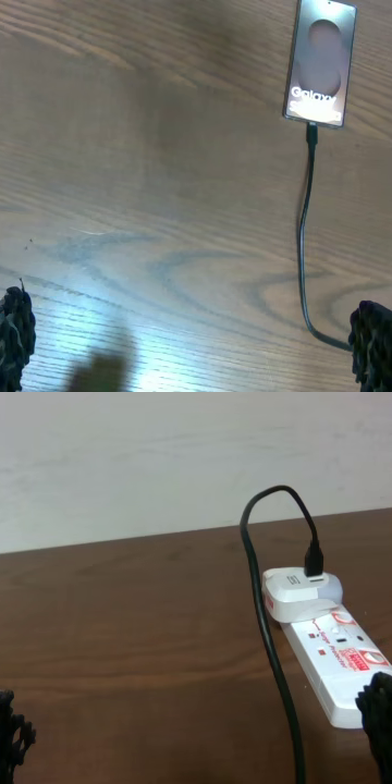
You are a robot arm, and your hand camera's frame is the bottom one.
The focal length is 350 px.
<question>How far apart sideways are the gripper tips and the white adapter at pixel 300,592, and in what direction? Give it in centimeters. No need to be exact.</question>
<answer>Right by 11 cm.</answer>
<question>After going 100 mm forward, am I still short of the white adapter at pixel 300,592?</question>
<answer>Yep.</answer>
